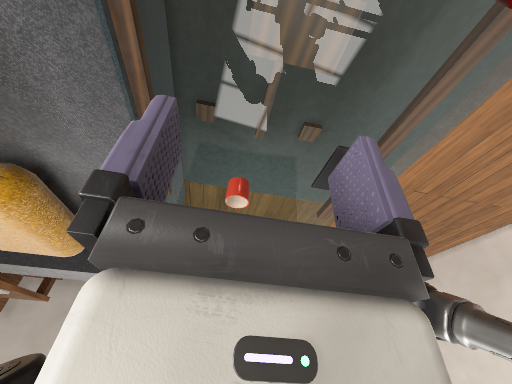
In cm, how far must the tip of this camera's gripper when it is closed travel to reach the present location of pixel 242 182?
71.3

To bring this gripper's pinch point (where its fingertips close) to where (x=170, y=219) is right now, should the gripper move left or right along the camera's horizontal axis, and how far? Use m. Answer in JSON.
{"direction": "left", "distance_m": 0.029}

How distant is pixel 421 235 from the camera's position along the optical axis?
85mm

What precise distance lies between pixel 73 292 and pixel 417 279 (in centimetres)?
355.6

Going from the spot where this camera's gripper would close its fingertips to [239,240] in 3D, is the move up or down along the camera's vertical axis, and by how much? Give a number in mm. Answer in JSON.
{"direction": "down", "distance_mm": 42}

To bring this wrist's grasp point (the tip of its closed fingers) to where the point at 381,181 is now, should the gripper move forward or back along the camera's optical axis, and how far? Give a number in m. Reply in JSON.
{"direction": "back", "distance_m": 0.028}

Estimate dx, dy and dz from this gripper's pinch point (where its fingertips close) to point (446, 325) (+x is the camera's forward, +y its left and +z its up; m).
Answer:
(0.336, -0.393, -0.306)

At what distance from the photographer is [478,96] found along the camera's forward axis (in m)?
1.020

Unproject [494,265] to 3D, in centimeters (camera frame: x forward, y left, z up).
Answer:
(200.2, -214.6, -66.1)

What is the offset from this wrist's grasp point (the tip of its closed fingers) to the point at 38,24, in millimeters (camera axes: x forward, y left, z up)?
(373, 495, 350)

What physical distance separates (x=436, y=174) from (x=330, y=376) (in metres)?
1.866

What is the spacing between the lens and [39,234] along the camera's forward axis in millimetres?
889

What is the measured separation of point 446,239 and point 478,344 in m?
2.362

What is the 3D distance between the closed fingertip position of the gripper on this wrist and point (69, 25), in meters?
0.662

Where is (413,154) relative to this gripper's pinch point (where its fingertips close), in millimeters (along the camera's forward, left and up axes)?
(1198, -934, 196)

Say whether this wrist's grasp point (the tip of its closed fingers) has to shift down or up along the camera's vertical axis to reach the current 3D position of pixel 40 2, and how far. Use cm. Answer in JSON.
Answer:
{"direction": "up", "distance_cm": 37.2}

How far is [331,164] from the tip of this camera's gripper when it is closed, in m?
0.680

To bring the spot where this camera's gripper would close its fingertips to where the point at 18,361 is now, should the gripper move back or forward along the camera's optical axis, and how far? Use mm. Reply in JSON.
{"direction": "forward", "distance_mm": 105}

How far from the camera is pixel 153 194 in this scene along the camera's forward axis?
0.094m

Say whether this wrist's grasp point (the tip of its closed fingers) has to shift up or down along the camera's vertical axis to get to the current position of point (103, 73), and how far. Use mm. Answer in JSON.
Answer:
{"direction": "up", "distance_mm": 284}
